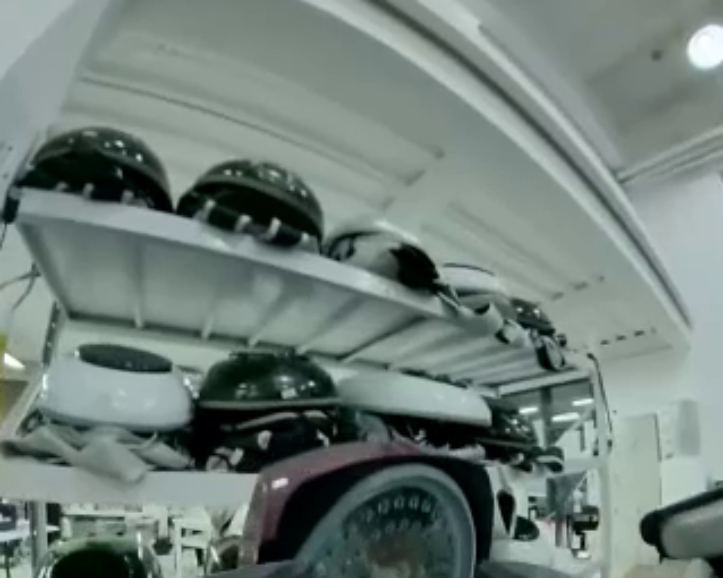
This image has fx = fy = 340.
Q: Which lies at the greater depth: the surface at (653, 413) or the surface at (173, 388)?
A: surface at (653, 413)
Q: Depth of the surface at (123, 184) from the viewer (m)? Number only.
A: 0.54
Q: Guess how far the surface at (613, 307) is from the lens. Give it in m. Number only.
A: 2.94
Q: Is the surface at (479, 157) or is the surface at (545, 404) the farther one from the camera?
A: surface at (545, 404)
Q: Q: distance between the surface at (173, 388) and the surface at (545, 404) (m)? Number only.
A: 5.45
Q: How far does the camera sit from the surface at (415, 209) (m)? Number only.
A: 1.93
